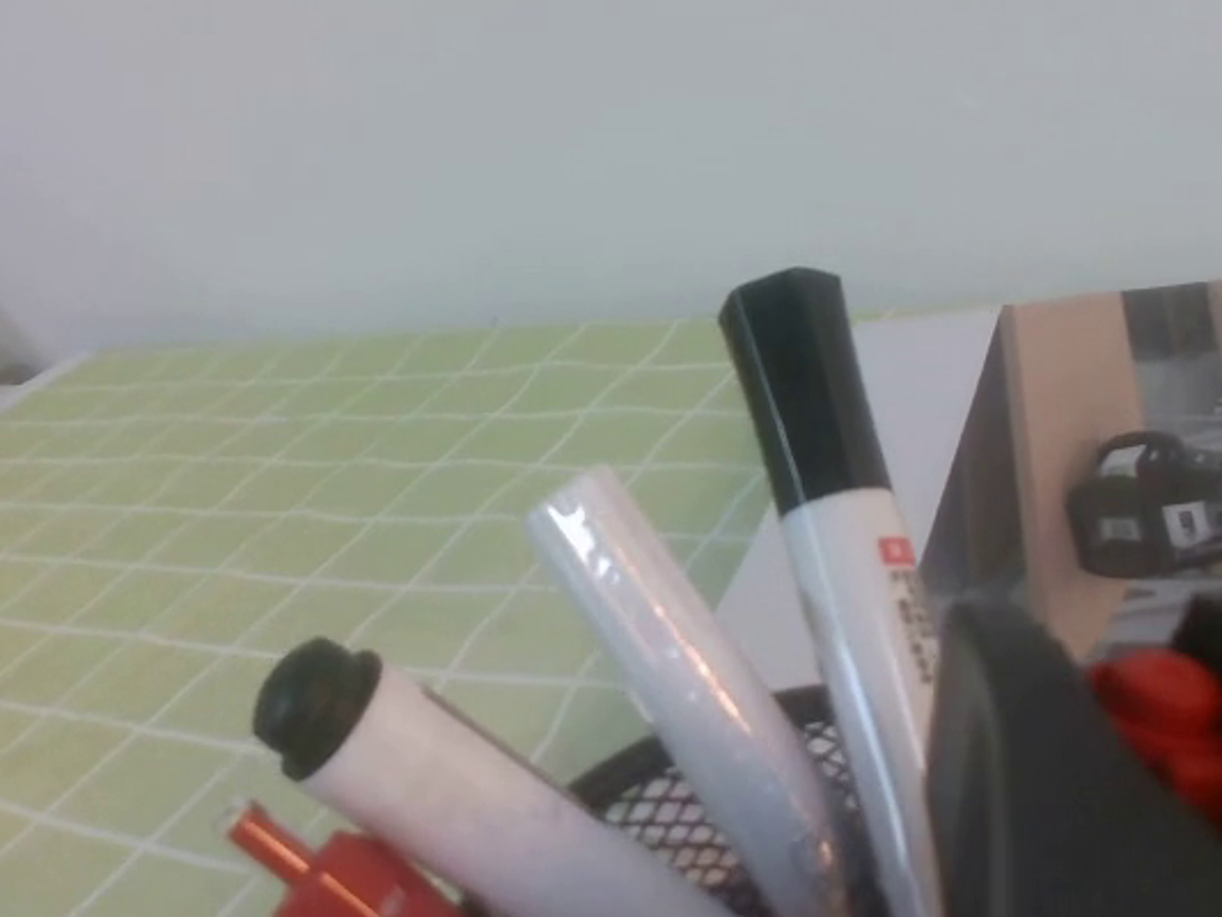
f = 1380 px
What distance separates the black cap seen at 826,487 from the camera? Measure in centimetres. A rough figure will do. 16 cm or so.
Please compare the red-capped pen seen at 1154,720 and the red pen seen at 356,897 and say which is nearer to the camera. Looks like the red-capped pen.
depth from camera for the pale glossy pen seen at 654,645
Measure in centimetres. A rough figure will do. Maybe 15 cm.
